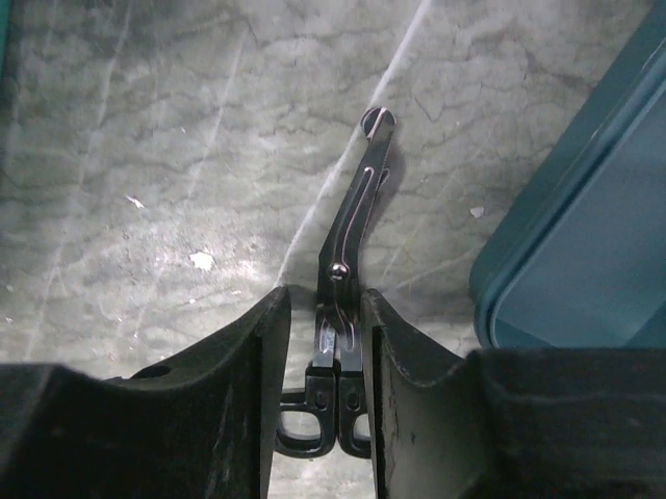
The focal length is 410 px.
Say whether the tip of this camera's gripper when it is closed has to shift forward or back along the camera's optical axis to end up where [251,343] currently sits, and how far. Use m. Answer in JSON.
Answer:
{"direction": "back", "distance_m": 0.055}

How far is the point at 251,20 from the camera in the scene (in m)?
0.118

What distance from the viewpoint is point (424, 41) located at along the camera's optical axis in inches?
4.70

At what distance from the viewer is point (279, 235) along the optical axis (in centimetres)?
14.3

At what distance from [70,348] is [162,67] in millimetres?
117

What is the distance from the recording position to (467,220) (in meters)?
0.140

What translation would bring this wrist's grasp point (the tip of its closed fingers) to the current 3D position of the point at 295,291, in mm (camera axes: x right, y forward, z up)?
(-14, 2, 0)

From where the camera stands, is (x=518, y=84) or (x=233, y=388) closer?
(x=233, y=388)

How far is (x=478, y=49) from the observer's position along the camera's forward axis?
0.394 feet

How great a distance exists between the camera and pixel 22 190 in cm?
13.8

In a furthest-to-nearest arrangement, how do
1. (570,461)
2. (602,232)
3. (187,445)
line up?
(602,232)
(187,445)
(570,461)

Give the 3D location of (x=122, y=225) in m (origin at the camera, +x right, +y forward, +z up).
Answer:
(-0.076, 0.142, 0.008)

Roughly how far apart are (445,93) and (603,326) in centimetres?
10.9

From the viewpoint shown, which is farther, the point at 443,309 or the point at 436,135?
the point at 443,309

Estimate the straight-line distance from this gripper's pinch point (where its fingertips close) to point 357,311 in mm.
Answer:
12

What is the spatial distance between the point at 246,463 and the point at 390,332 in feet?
0.137

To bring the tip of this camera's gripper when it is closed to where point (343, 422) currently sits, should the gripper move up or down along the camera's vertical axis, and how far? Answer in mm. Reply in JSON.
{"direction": "down", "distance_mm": 55}

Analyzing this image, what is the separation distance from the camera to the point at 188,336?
0.525ft

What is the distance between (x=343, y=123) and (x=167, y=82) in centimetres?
5.6

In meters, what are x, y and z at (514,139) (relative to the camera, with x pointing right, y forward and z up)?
(0.055, 0.130, 0.034)

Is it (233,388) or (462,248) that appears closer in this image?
(233,388)

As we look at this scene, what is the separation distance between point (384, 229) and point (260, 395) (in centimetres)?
7.1

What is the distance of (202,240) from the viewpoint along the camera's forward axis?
0.144m

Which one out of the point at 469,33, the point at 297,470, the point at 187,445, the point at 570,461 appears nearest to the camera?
the point at 570,461

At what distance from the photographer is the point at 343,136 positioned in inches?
5.12

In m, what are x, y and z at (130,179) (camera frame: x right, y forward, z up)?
(-0.070, 0.136, 0.022)

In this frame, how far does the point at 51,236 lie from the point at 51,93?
0.050 meters
